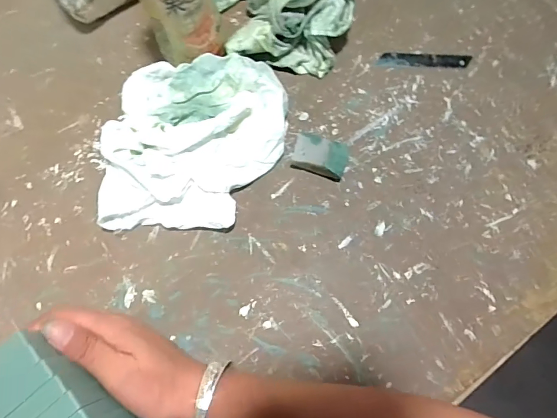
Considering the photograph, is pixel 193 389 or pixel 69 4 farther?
pixel 69 4

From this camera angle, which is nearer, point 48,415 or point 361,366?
point 48,415

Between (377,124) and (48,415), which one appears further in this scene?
(377,124)

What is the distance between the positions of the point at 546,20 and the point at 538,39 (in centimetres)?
2.7

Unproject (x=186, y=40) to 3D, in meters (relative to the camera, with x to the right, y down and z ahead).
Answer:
(-0.092, -0.167, 0.392)

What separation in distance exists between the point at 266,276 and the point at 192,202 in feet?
0.34

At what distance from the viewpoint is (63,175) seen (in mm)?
421

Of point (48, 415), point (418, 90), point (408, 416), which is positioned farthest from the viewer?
point (418, 90)

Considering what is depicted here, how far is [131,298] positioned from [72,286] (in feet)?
0.20

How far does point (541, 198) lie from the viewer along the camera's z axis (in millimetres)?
409

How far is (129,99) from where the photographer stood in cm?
41.6

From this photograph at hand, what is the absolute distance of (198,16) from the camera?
1.213 ft

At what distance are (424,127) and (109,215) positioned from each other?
1.105 ft

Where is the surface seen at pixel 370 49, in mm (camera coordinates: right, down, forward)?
(104, -182, 464)

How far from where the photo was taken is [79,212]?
0.41 metres

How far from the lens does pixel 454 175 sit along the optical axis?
0.42m

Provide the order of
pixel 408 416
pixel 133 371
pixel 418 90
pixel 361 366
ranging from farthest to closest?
pixel 418 90
pixel 361 366
pixel 408 416
pixel 133 371

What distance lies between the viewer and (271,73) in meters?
0.42

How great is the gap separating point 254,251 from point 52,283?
0.20 m

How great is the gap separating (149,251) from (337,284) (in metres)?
0.19

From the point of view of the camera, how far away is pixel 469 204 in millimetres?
409

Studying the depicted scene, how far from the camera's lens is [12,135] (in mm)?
435

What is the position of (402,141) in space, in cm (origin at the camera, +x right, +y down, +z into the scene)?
(12.8, -7.0, 42.8)
